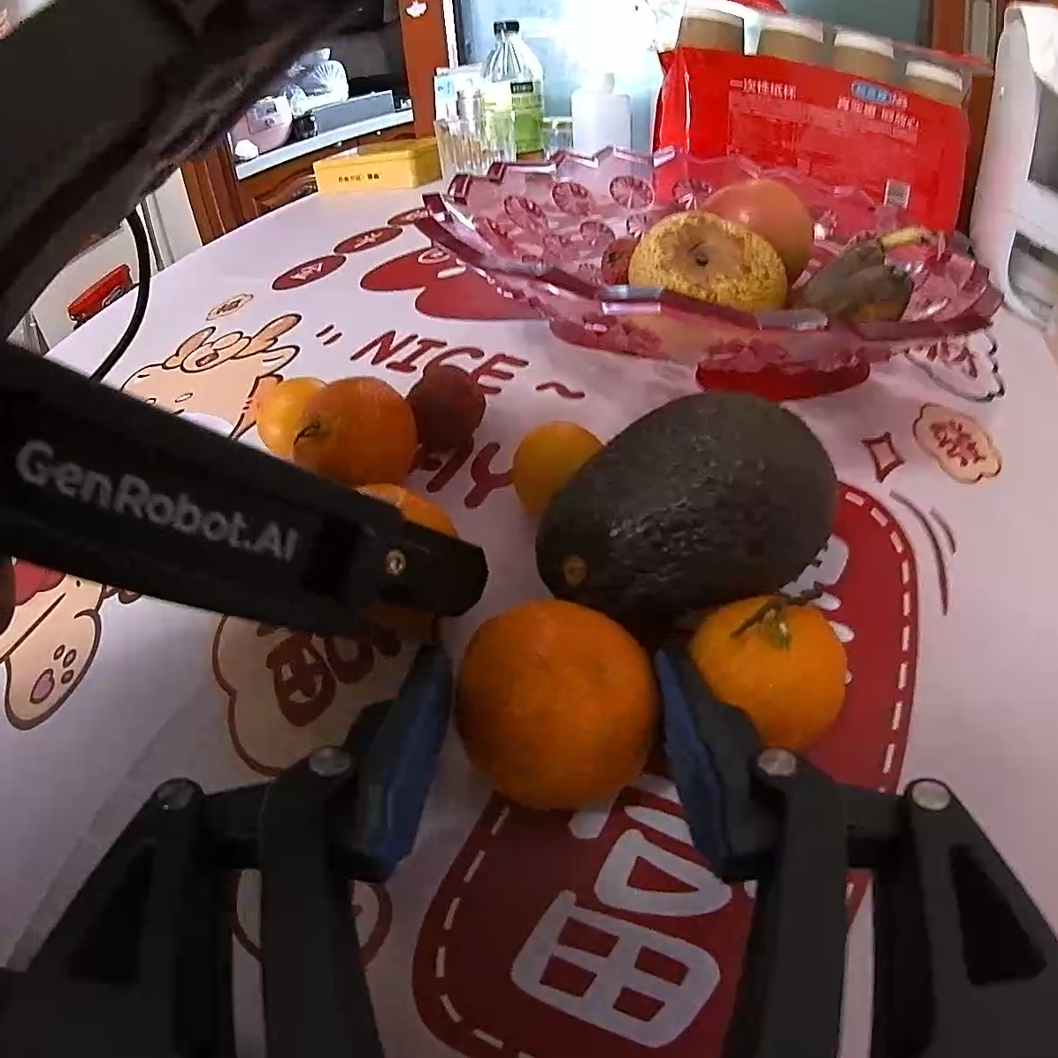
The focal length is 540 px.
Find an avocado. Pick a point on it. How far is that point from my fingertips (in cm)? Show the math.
Where the fingertips would meet: pixel (555, 665), depth ~ 12.9 cm
Avocado: pixel (709, 504), depth ~ 11.6 cm
Forward = object depth - fingertip depth = 11.6 - 12.9 = -1.3 cm
Right of the fingertips ~ 3.4 cm
Down from the fingertips ~ -3.9 cm
Total distance = sqrt(forward**2 + right**2 + down**2) = sqrt((-1.3)**2 + 3.4**2 + (-3.9)**2) = 5.3 cm
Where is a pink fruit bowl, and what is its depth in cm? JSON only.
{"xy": [537, 229], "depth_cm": 27.6}
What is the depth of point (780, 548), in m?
0.117
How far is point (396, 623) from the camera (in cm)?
14.3
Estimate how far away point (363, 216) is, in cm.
46.3
